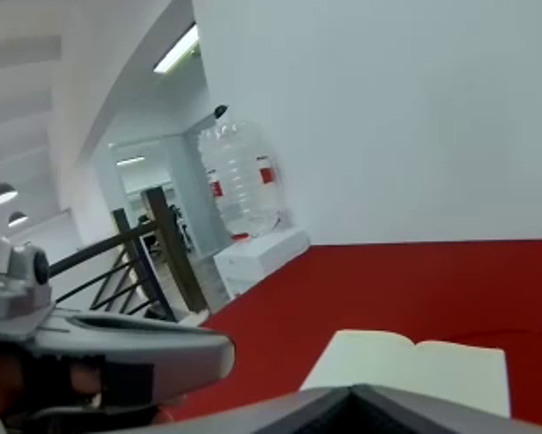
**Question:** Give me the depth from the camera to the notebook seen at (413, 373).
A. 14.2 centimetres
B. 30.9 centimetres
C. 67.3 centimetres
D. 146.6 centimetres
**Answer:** B

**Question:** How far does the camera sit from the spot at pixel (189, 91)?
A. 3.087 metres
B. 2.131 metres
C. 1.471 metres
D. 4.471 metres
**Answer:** D

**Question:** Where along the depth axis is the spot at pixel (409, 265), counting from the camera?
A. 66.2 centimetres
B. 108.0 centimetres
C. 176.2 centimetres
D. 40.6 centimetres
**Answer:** A

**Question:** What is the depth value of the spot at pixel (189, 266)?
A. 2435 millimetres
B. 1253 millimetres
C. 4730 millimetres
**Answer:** A

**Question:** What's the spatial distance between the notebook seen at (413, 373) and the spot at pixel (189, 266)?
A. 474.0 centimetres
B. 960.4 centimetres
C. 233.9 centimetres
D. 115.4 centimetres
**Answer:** C

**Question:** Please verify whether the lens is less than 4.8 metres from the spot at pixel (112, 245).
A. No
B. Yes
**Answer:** B

